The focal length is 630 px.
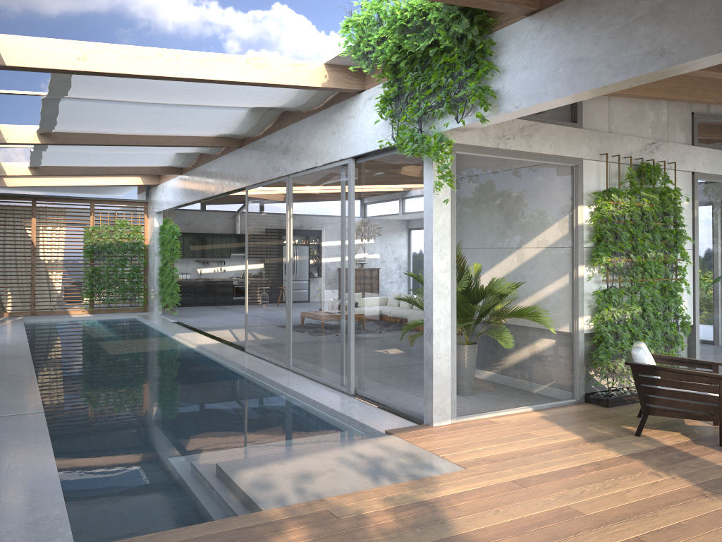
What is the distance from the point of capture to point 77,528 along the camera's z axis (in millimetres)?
3817

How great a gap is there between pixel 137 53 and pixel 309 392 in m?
4.05

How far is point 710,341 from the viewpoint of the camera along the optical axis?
8.02 meters

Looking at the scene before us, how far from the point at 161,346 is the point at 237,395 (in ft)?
14.8

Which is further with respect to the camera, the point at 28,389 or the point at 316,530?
the point at 28,389

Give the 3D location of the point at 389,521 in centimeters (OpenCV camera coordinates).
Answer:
(17, 150, 375)

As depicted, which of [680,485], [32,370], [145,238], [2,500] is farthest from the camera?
[145,238]

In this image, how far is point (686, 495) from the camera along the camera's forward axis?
4181 millimetres

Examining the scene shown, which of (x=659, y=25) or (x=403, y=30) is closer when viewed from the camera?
(x=659, y=25)

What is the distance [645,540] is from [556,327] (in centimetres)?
333

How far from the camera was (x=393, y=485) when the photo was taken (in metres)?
4.33

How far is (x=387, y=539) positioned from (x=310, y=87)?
4.67m

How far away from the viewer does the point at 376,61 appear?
5885 mm

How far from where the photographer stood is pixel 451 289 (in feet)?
19.4

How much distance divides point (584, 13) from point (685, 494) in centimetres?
331

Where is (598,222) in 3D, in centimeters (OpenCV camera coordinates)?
(261, -53, 685)

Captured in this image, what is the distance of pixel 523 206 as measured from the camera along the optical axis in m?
6.41

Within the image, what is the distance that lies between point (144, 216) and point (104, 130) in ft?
29.4

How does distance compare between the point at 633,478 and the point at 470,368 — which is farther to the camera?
the point at 470,368

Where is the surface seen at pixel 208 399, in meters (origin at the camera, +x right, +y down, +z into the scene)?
(-1.77, 1.48, 7.25)

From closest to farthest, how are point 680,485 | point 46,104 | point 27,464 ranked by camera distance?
point 680,485 → point 27,464 → point 46,104

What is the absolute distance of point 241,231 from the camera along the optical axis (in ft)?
67.7

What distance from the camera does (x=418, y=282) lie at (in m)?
6.17
